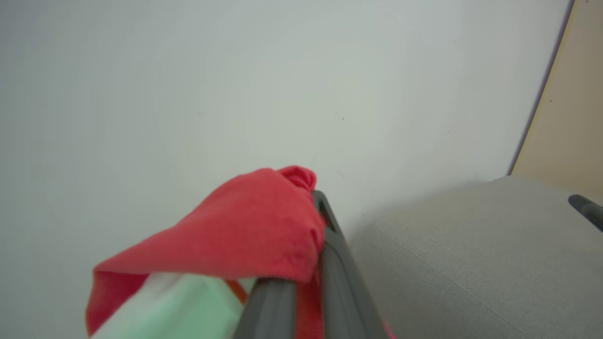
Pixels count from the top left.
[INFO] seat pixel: (471, 254)
